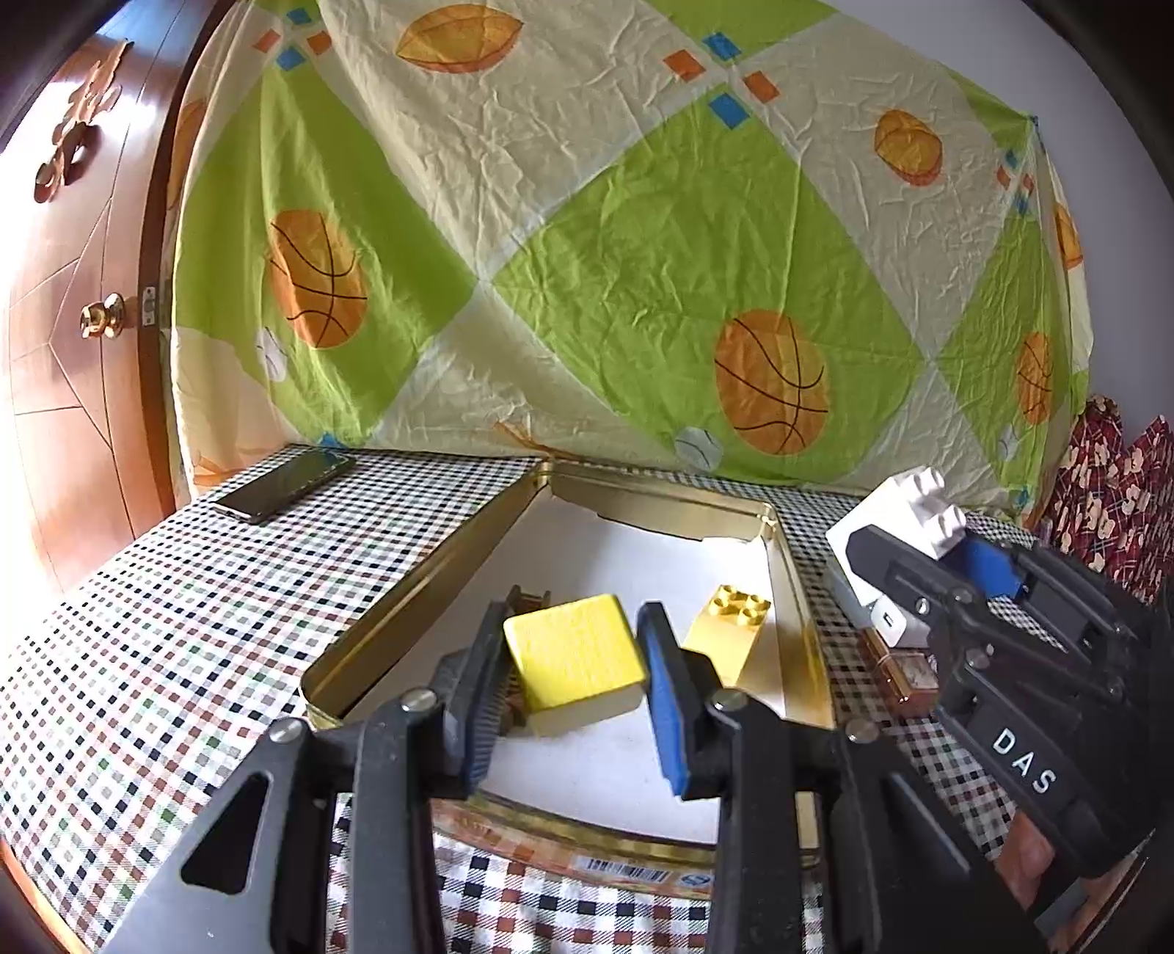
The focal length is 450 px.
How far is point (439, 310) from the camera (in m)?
0.427
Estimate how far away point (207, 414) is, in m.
0.429
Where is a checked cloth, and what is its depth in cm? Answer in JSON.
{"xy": [205, 654], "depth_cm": 18.0}
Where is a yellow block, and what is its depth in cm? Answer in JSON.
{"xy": [577, 657], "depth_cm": 9.8}
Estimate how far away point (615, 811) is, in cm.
14.4
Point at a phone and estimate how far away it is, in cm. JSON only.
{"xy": [271, 492], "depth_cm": 35.7}
